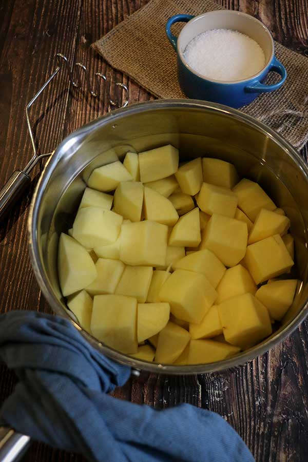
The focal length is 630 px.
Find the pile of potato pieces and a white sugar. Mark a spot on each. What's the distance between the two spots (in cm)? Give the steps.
Pile of potato pieces: at (177, 260), depth ≈ 54.3 cm
White sugar: at (225, 55), depth ≈ 59.6 cm
Gap across the image ≈ 19.6 cm
Depth gap = 59.6 - 54.3 = 5.3 cm
Straight-line distance = √(gap across the image² + depth gap²) = √(19.6² + 5.3²) = 20.3 cm
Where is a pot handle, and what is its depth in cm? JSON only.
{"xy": [274, 87], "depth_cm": 56.2}
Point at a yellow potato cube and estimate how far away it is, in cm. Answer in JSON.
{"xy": [206, 352], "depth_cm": 49.5}
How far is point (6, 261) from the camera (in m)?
0.569
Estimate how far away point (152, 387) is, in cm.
51.5
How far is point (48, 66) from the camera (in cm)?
65.7
